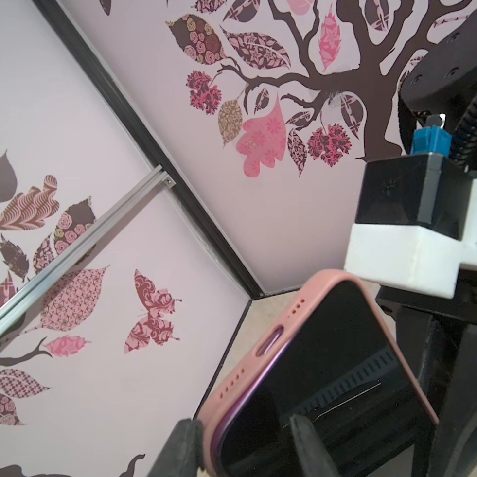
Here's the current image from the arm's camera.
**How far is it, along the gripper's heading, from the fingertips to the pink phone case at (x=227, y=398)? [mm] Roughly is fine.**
5

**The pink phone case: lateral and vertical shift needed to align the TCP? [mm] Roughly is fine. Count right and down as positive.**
[-3, -10]

